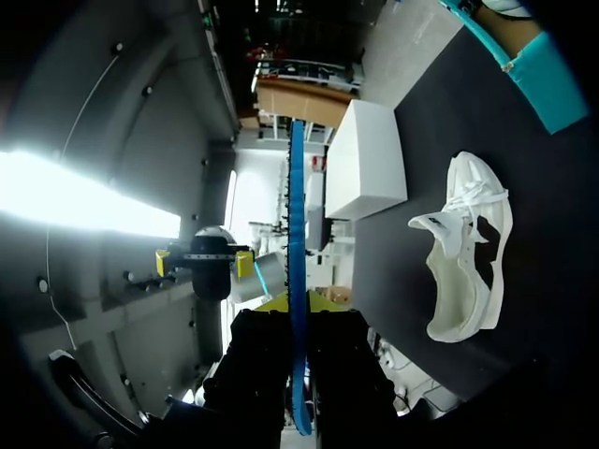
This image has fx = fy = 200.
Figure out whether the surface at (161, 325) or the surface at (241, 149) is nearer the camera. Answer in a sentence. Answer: In the comparison between the surface at (241, 149) and the surface at (161, 325), the closer to the camera is the surface at (161, 325).
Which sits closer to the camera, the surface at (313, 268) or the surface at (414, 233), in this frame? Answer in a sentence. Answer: Looking at the surface at (313, 268) and the surface at (414, 233), what sits nearer the lens is the surface at (414, 233).
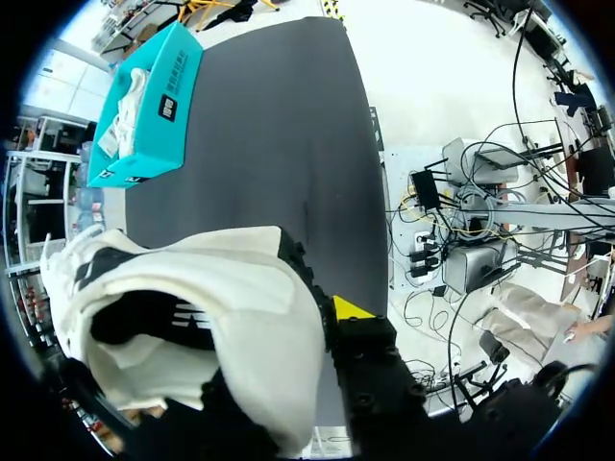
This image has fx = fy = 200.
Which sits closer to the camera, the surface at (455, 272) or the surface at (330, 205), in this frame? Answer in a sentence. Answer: Looking at the surface at (455, 272) and the surface at (330, 205), what sits nearer the lens is the surface at (330, 205).
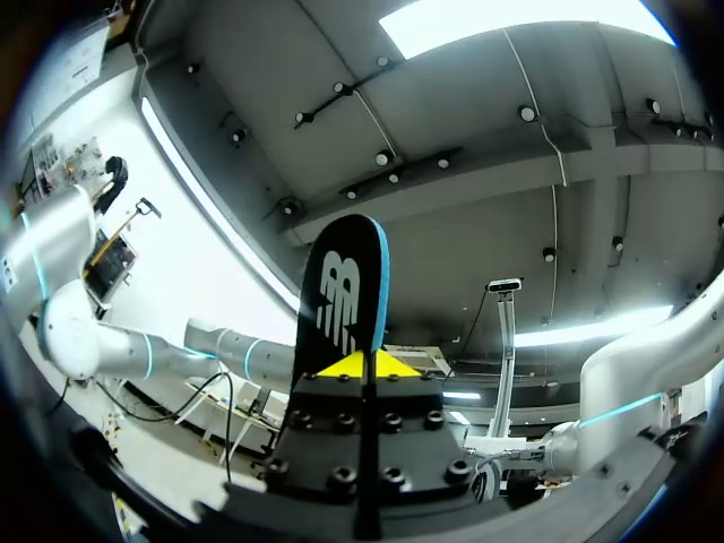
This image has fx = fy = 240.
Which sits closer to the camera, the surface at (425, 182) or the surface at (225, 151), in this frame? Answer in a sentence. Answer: Looking at the surface at (425, 182) and the surface at (225, 151), what sits nearer the lens is the surface at (425, 182).
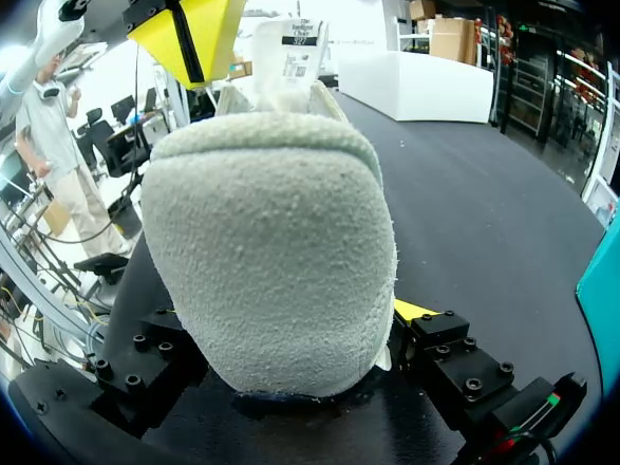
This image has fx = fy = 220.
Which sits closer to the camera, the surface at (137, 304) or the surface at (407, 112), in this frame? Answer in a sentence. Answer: Looking at the surface at (137, 304) and the surface at (407, 112), what sits nearer the lens is the surface at (137, 304).
